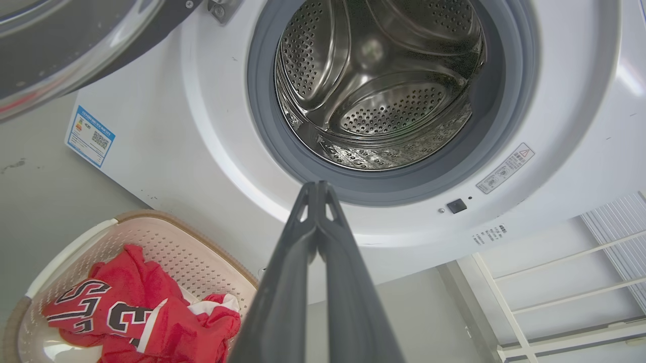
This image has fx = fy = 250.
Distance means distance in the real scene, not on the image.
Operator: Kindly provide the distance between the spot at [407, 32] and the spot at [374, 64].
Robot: 10.4 cm
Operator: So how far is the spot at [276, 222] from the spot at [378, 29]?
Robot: 50.4 cm
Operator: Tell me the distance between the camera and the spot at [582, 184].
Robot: 31.2 cm
